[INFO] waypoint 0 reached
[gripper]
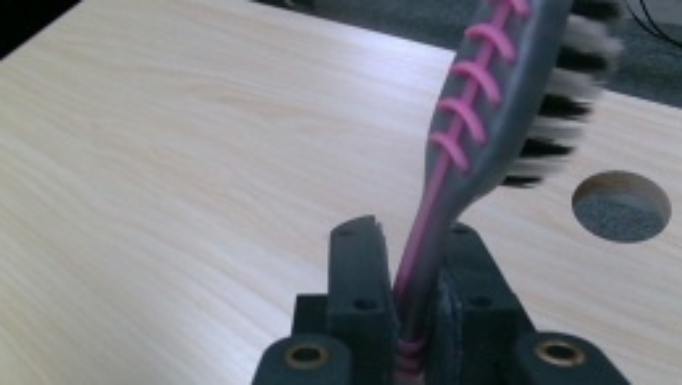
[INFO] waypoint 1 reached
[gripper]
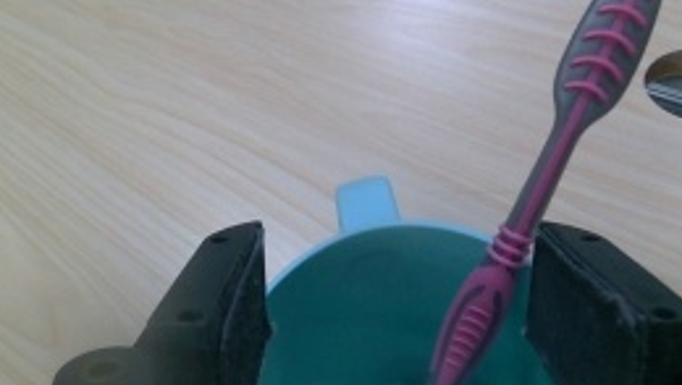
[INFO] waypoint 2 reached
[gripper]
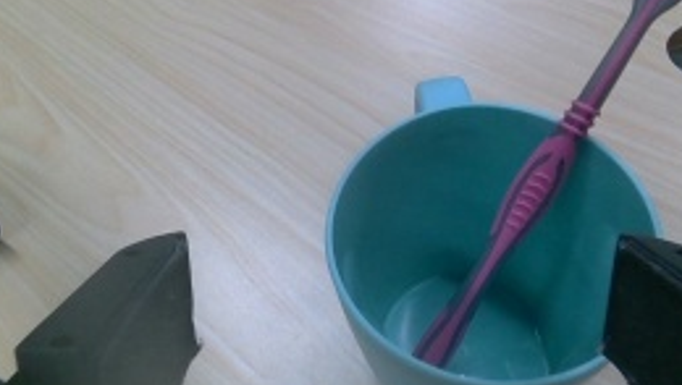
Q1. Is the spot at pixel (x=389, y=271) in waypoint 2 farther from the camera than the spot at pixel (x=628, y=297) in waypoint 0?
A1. No.

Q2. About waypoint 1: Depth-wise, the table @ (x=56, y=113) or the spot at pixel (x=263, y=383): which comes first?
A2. spot at pixel (x=263, y=383)

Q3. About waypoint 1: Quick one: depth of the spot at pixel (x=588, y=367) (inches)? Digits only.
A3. 3.2

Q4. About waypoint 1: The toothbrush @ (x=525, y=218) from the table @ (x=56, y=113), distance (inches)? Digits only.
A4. 13.3

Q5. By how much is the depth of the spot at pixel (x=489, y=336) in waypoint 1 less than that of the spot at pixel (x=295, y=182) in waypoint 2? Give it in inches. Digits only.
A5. 6.7

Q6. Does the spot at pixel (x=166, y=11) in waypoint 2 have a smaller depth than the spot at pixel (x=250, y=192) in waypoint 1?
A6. No.

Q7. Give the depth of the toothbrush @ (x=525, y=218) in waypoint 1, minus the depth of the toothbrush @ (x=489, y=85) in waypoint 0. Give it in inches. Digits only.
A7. 1.0

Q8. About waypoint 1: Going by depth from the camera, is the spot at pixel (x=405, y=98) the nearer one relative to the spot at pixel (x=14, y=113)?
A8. Yes.

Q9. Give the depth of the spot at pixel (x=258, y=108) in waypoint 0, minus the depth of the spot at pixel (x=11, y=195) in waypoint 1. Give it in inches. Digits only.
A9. 4.1

